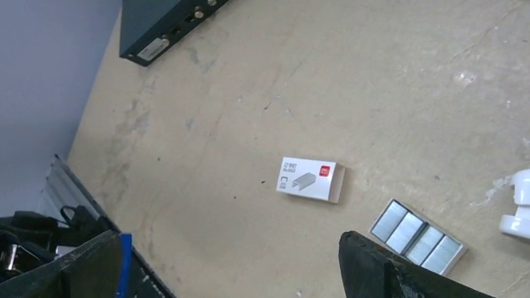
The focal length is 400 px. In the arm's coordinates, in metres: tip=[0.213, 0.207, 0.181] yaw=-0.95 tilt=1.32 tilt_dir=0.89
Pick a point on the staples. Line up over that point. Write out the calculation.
Staples: at (418, 237)
Spot straight below the gripper: (416, 272)
Offset right in the image: about 0.007 m
Offset up in the image: about 0.021 m
Image right, in the arm's axes = (cos(yaw), sin(yaw)) = (cos(-0.95), sin(-0.95)) = (0.582, -0.813)
Image up, in the arm's axes = (-sin(yaw), cos(yaw)) = (0.813, 0.582)
Move = offset right * image right + offset up * image up = 0.007 * (0.582, -0.813) + 0.021 * (0.813, 0.582) = (0.021, 0.007) m
Goal = tip + move = (0.213, 0.207) + (0.021, 0.007) = (0.234, 0.214) m
Length of the move = sqrt(0.021^2 + 0.007^2) = 0.022 m
Lined up before the move (within 0.02 m)? 0.022 >= 0.02, so no
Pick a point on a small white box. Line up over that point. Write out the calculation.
Small white box: at (311, 178)
Spot straight below the gripper: (416, 272)
Offset right in the image: about -0.065 m
Offset up in the image: about 0.079 m
Image right, in the arm's axes = (cos(yaw), sin(yaw)) = (cos(-0.95), sin(-0.95)) = (0.582, -0.813)
Image up, in the arm's axes = (-sin(yaw), cos(yaw)) = (0.813, 0.582)
Move = offset right * image right + offset up * image up = -0.065 * (0.582, -0.813) + 0.079 * (0.813, 0.582) = (0.026, 0.099) m
Goal = tip + move = (0.213, 0.207) + (0.026, 0.099) = (0.239, 0.306) m
Length of the move = sqrt(0.026^2 + 0.099^2) = 0.102 m
Lined up before the move (within 0.02 m)? 0.102 >= 0.02, so no
